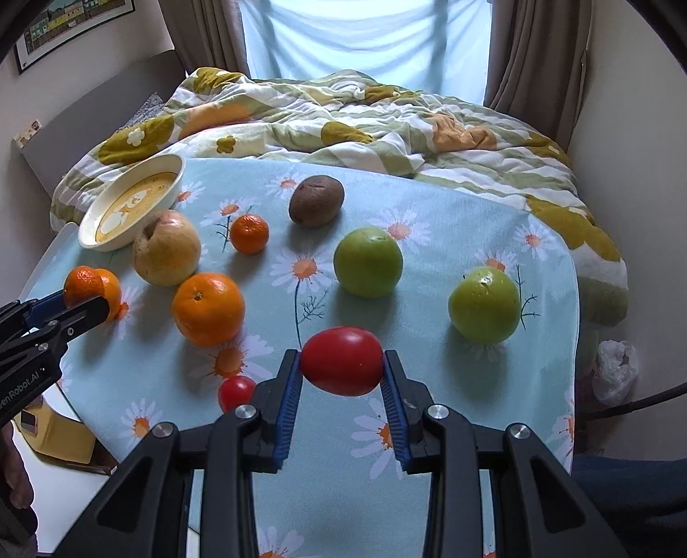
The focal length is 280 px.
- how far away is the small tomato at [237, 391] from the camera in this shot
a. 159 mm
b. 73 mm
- a
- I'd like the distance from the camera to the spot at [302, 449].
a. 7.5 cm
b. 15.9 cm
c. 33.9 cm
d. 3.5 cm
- b
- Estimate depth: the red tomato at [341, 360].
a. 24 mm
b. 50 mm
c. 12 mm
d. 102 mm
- d
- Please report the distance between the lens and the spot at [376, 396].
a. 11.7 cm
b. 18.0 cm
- b
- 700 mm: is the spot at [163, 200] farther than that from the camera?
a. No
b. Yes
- a
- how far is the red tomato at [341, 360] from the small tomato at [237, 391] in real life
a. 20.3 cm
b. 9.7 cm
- b
